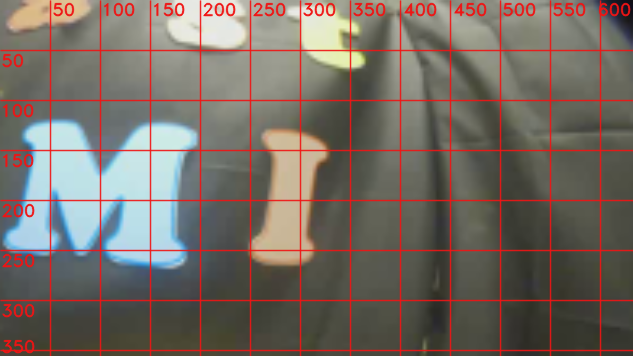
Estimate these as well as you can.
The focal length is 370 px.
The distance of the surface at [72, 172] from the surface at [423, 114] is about 82 centimeters.
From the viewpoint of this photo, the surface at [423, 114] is 91 centimeters away.
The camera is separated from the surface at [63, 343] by 44 centimeters.
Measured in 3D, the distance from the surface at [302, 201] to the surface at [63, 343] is 55 centimeters.
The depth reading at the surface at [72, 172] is 52 centimeters.
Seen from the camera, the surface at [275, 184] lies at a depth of 70 centimeters.
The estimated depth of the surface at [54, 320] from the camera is 44 centimeters.
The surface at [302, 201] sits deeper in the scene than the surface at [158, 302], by 18 centimeters.
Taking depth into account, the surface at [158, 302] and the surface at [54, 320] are 20 centimeters apart.
